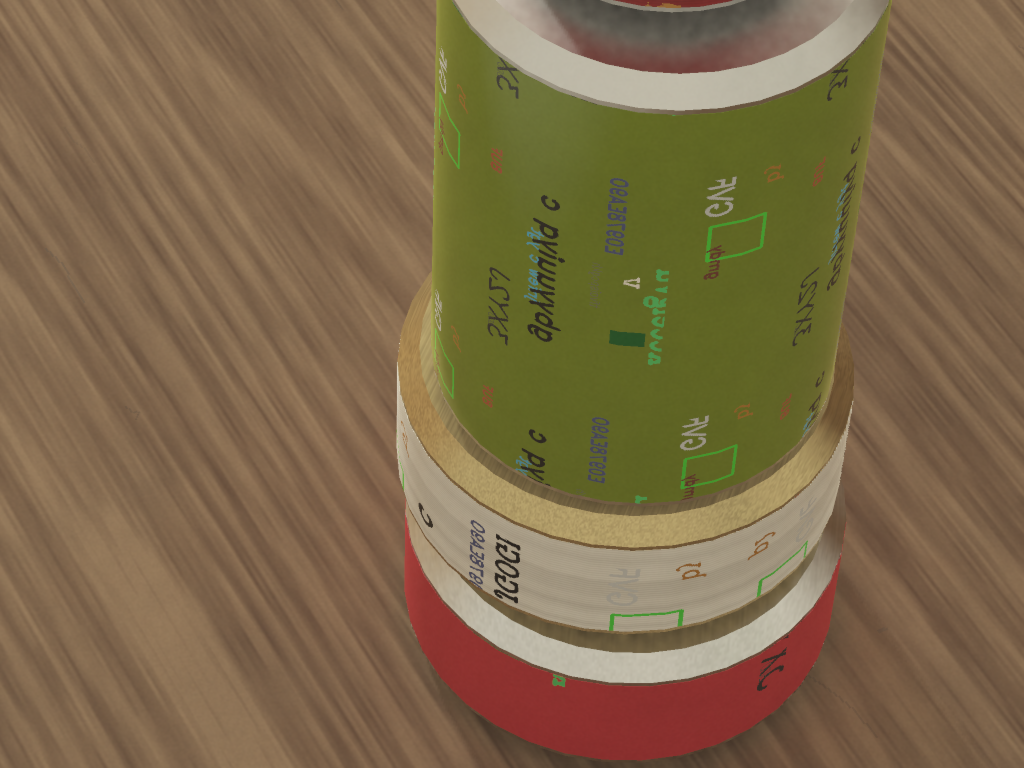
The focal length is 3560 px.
(1) Looking at this photo, what's the depth of the spot at x=681, y=186, in centimeters? Leave out the unit.
Solution: 56.5
(2) What distance is there between the spot at x=685, y=573 and the spot at x=629, y=153, in centimeters? Leave out the unit.
Solution: 11.0
(3) What's the depth to the spot at x=629, y=153, in centimeters? Leave out the unit.
Solution: 55.9
(4) At what distance from the camera does the spot at x=918, y=488 appear, in centimeters? Leave out the unit.
Solution: 72.8
(5) Find the real distance, not the image one, between the spot at x=977, y=568 and the spot at x=918, y=488. In centimeters, please. Leave out the unit.
Solution: 2.3
(6) depth of the spot at x=685, y=573
In centimeters, please. Leave out the unit.
Solution: 64.3
(7) What's the length of the vector from the spot at x=537, y=574 to the spot at x=186, y=173, in centimeters? Leave out the unit.
Solution: 17.1
